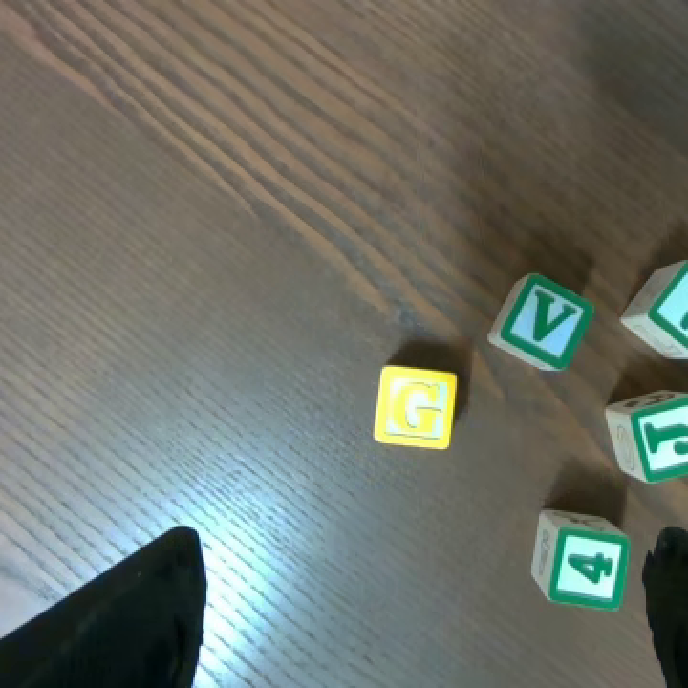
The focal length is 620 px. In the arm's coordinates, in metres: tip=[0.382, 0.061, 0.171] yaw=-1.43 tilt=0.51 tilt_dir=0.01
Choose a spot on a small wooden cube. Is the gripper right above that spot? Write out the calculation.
Small wooden cube: at (580, 557)
Spot straight below the gripper: (388, 441)
Gap right in the picture: about 0.076 m
Gap up in the picture: about -0.042 m
Picture right, in the arm's axes = (cos(yaw), sin(yaw)) = (cos(-1.43), sin(-1.43)) = (0.140, -0.990)
Picture up, in the arm's axes = (-sin(yaw), cos(yaw)) = (0.990, 0.140)
Move = gap right * picture right + gap up * picture up = 0.076 * (0.140, -0.990) + (-0.042) * (0.990, 0.140) = (-0.031, -0.081) m
New position = tip + move = (0.382, 0.061) + (-0.031, -0.081) = (0.351, -0.020) m
Length of the move = sqrt((-0.031)^2 + (-0.081)^2) = 0.087 m
Lined up (within 0.02 m)? 0.087 >= 0.02, so no
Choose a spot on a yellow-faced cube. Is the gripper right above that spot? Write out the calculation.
Yellow-faced cube: at (413, 413)
Spot straight below the gripper: (388, 441)
Gap right in the picture: about 0.009 m
Gap up in the picture: about 0.015 m
Picture right, in the arm's axes = (cos(yaw), sin(yaw)) = (cos(-1.43), sin(-1.43)) = (0.140, -0.990)
Picture up, in the arm's axes = (-sin(yaw), cos(yaw)) = (0.990, 0.140)
Move = gap right * picture right + gap up * picture up = 0.009 * (0.140, -0.990) + 0.015 * (0.990, 0.140) = (0.016, -0.007) m
New position = tip + move = (0.382, 0.061) + (0.016, -0.007) = (0.398, 0.054) m
Length of the move = sqrt(0.016^2 + (-0.007)^2) = 0.017 m
Lined up (within 0.02 m)? 0.017 < 0.02, so yes
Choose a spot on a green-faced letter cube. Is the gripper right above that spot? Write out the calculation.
Green-faced letter cube: at (656, 421)
Spot straight below the gripper: (388, 441)
Gap right in the picture: about 0.107 m
Gap up in the picture: about 0.012 m
Picture right, in the arm's axes = (cos(yaw), sin(yaw)) = (cos(-1.43), sin(-1.43)) = (0.140, -0.990)
Picture up, in the arm's axes = (-sin(yaw), cos(yaw)) = (0.990, 0.140)
Move = gap right * picture right + gap up * picture up = 0.107 * (0.140, -0.990) + 0.012 * (0.990, 0.140) = (0.027, -0.104) m
New position = tip + move = (0.382, 0.061) + (0.027, -0.104) = (0.409, -0.043) m
Length of the move = sqrt(0.027^2 + (-0.104)^2) = 0.107 m
Lined up (within 0.02 m)? 0.107 >= 0.02, so no
